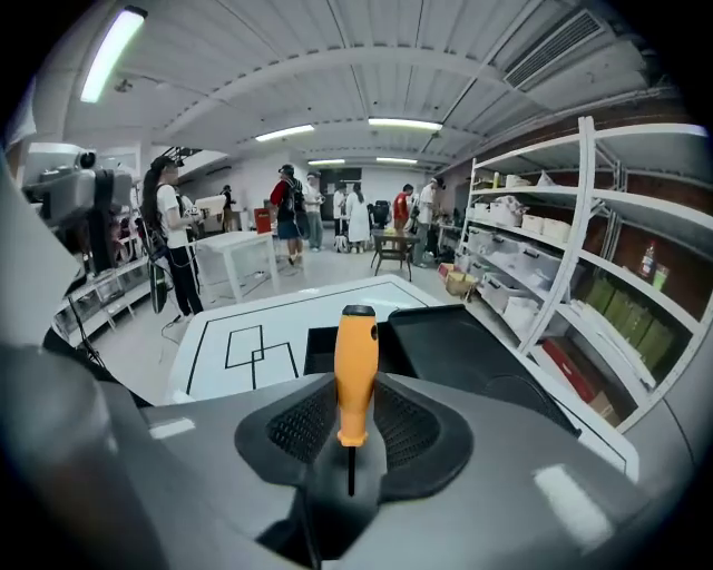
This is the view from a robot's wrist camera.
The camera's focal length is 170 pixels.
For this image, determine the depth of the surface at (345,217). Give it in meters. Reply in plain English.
The camera sees the surface at (345,217) at a depth of 4.00 m.
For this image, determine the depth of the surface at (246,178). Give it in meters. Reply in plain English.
The camera sees the surface at (246,178) at a depth of 4.42 m.
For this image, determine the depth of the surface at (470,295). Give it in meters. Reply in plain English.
The camera sees the surface at (470,295) at a depth of 2.04 m.
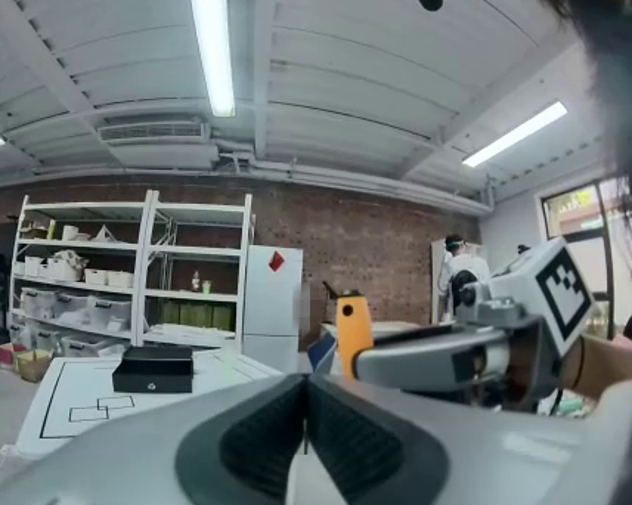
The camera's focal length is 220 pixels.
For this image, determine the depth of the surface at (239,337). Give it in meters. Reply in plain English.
The camera sees the surface at (239,337) at a depth of 1.90 m.
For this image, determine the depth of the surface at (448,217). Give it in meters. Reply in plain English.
The camera sees the surface at (448,217) at a depth of 3.64 m.
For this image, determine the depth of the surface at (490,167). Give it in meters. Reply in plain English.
The camera sees the surface at (490,167) at a depth of 2.90 m.
